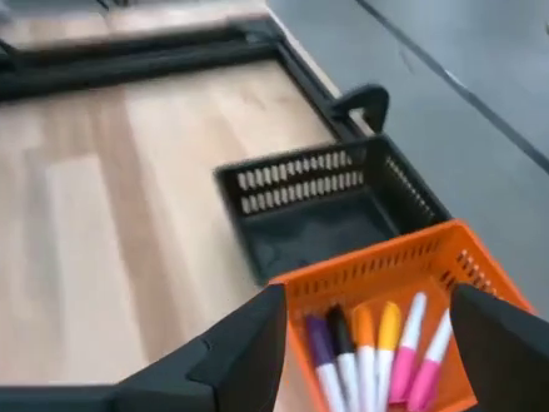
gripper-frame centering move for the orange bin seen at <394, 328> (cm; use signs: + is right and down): 3.5, 11.3
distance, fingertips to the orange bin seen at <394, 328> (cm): 19.0
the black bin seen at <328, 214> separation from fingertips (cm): 25.7
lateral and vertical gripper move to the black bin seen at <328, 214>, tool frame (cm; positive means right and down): -1.3, 6.2
